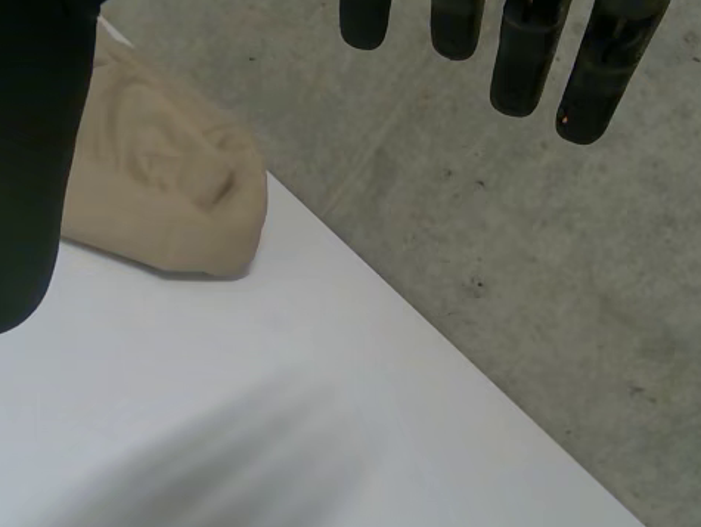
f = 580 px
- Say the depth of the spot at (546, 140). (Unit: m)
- The depth is 0.636 m.
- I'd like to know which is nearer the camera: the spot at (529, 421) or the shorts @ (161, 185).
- That would be the shorts @ (161, 185).
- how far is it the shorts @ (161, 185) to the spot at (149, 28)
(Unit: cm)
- Roughly 48.0 cm.
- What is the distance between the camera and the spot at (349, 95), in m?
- The depth is 0.726 m.
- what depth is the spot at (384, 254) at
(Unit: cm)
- 73.5 cm, roughly.
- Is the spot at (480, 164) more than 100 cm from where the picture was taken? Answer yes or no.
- no
